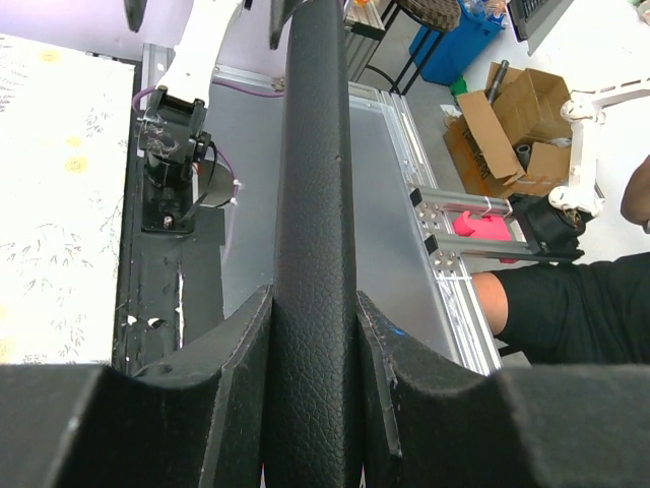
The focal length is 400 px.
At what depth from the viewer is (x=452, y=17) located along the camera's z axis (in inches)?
62.03

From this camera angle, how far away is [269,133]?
2.397ft

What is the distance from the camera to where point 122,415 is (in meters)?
0.032

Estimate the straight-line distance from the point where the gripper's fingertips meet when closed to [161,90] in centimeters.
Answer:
42.6

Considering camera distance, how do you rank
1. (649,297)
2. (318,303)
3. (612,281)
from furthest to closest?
(612,281) → (649,297) → (318,303)

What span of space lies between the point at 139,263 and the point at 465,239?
57.9cm

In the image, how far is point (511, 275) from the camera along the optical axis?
824 millimetres

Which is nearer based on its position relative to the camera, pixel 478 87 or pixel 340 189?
pixel 340 189

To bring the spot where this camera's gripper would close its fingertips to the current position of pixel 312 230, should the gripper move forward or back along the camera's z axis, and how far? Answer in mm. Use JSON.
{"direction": "back", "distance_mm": 22}

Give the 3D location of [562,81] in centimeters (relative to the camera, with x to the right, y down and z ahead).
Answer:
(121.7, -82.3, 195.5)

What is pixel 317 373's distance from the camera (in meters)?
0.100

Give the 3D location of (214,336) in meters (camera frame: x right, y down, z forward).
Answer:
(-0.024, 0.021, 0.093)

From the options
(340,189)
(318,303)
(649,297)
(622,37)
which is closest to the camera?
(318,303)

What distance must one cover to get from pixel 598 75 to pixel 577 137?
1.593m

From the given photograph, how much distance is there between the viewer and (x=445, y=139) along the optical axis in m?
2.379

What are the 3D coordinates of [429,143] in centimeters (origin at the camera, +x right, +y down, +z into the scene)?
(65.2, -60.4, 231.4)

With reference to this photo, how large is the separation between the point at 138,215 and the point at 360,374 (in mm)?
550

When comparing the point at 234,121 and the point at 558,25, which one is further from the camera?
the point at 558,25

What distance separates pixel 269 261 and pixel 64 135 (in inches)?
13.56

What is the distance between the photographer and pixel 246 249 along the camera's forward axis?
1.944ft

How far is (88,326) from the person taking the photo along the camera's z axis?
457mm

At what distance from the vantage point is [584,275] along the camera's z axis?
2.914 feet

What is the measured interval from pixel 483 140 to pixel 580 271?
1299 mm

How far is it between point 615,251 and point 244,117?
1929 millimetres

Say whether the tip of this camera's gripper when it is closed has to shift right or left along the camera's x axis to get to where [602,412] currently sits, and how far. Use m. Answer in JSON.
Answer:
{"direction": "right", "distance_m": 0.024}

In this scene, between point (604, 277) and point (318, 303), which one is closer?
point (318, 303)

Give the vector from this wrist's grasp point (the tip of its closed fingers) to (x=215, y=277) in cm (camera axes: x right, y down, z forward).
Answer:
(-13.8, 2.2, 40.0)
